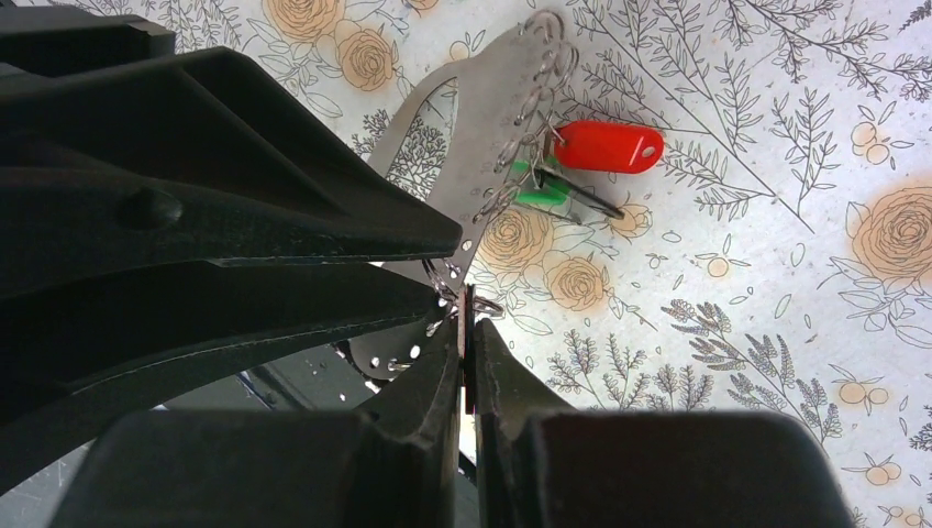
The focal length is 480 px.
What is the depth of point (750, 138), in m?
0.203
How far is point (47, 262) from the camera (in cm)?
7.1
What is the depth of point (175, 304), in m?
0.109
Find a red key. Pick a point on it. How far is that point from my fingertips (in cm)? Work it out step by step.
Where the fingertips would meet: pixel (467, 328), depth: about 14.9 cm
Red key: pixel (610, 147), depth: about 19.8 cm
Forward = object depth - fingertip depth = 19.8 - 14.9 = 4.9 cm
Right of the fingertips: about 5.9 cm
Down from the fingertips: about -6.9 cm
Distance = sqrt(forward^2 + right^2 + down^2) = sqrt(4.9^2 + 5.9^2 + (-6.9)^2) = 10.3 cm
